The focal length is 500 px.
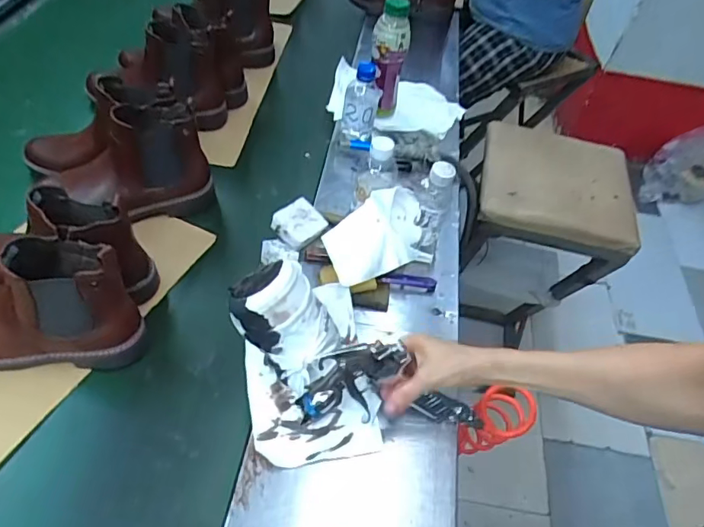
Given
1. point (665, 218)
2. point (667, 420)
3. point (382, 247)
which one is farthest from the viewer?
point (665, 218)

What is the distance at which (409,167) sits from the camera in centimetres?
85.0

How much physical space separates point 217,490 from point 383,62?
706mm

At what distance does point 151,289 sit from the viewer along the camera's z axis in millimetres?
677

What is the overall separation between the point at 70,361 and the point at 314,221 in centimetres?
35.3

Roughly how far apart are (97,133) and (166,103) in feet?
0.389

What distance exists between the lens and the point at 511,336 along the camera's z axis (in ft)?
5.405

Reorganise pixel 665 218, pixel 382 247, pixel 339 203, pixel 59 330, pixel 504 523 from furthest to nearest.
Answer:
pixel 665 218, pixel 504 523, pixel 339 203, pixel 382 247, pixel 59 330

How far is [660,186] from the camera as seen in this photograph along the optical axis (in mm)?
2251

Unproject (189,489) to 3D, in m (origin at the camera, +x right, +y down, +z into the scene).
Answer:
(-0.175, 0.243, 0.536)

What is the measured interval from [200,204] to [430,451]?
493 millimetres

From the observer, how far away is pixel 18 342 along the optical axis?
55.5cm

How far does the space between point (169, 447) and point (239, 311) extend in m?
0.179

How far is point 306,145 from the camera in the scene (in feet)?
3.025

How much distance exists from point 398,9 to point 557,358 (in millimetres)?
614

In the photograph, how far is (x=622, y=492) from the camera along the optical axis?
4.707 feet

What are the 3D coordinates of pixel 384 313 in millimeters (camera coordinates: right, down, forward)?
(43, 67, 668)

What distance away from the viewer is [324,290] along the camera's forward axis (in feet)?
2.162

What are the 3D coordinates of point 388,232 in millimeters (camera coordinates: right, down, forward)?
(50, -43, 691)

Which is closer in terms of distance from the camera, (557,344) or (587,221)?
(587,221)

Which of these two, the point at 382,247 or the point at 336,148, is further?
the point at 336,148

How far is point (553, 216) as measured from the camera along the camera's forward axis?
926 mm
